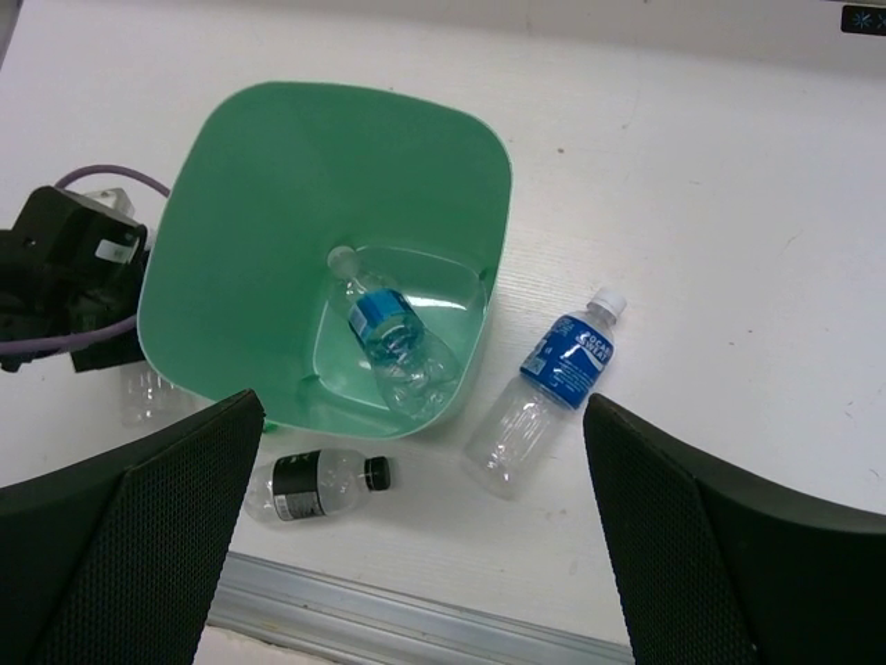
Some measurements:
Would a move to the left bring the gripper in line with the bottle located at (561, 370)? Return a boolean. false
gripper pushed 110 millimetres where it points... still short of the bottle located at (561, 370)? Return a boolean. true
